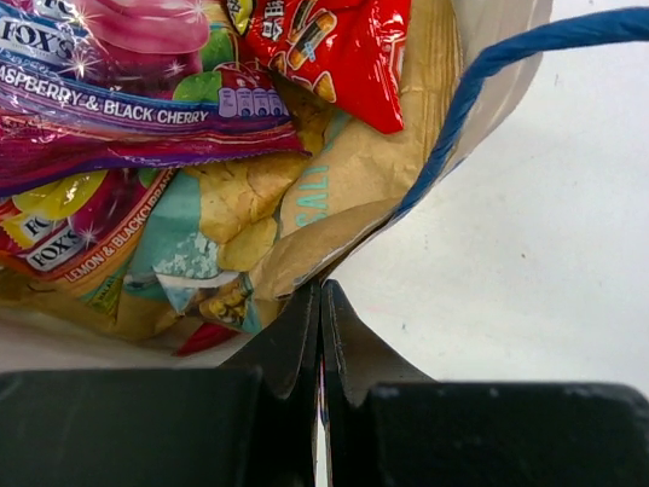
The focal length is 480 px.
- distance from camera to the tan packet @ <256, 195>: 21.0 cm
- the surface at <549, 125> minus the surface at <140, 210> depth: 22.8 cm
- additional distance the surface at <384, 38> beyond the surface at <266, 357>: 6.6 cm
